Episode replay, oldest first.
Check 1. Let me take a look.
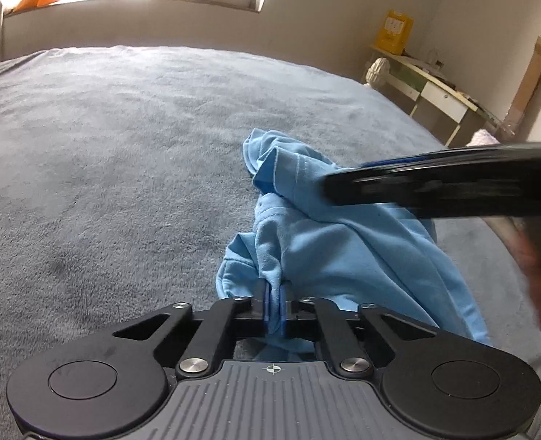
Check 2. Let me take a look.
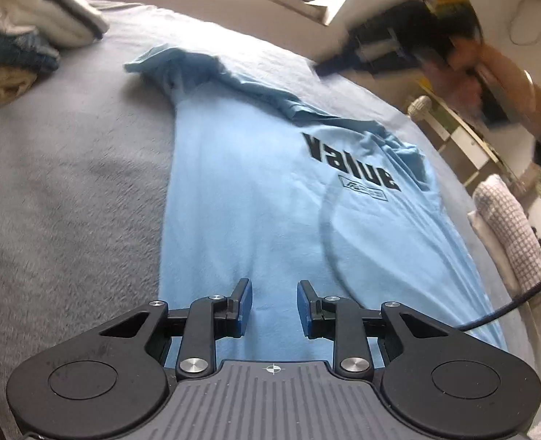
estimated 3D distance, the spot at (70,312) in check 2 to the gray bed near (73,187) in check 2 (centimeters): 8.7
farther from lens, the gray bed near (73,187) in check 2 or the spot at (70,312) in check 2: gray bed near (73,187) in check 2
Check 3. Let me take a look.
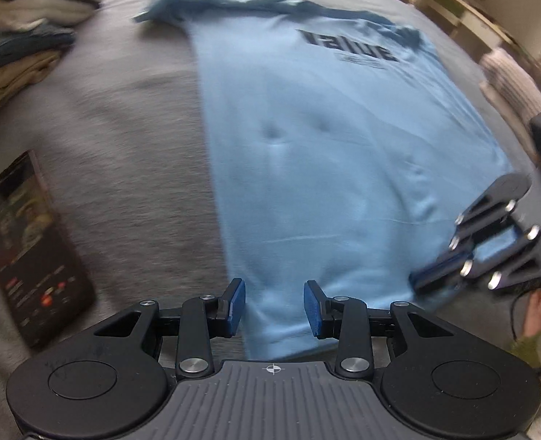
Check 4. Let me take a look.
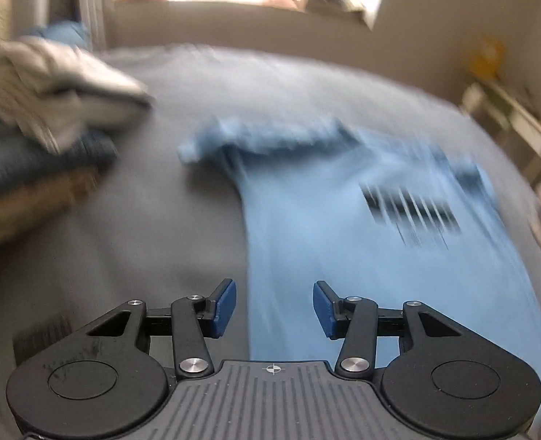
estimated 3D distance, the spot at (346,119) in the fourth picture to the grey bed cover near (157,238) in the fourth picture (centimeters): 39.5
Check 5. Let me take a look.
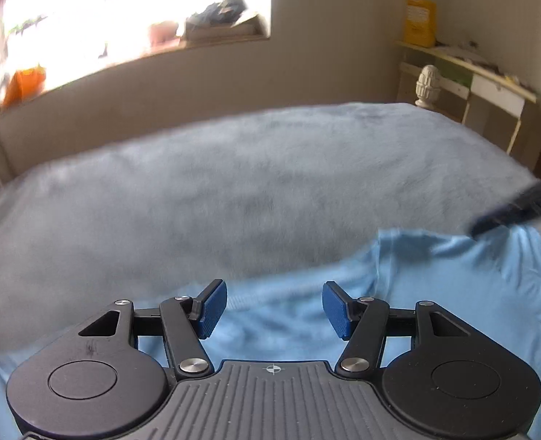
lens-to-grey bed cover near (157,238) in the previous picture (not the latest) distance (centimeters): 24.4
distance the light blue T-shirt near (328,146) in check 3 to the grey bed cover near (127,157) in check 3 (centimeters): 16.7
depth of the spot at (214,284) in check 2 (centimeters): 15.8
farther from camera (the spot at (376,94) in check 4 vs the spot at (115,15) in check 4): spot at (115,15) in check 4
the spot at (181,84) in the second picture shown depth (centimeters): 27.3
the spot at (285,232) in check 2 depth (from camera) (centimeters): 21.3
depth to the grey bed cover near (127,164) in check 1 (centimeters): 22.2
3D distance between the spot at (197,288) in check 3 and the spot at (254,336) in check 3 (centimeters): 4.6
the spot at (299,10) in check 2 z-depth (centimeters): 119.7
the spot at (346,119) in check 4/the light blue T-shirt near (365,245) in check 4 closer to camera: light blue T-shirt near (365,245) in check 4
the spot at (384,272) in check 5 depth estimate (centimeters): 25.3
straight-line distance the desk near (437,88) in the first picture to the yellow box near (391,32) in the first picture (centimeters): 46.5
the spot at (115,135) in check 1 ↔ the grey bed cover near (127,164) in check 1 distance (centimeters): 6.1
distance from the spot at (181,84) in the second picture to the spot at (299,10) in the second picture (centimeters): 140.2
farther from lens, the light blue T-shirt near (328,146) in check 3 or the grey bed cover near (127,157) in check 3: light blue T-shirt
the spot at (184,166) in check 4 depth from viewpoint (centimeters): 31.6
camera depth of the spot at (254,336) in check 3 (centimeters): 15.6
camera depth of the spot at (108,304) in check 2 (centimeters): 12.0
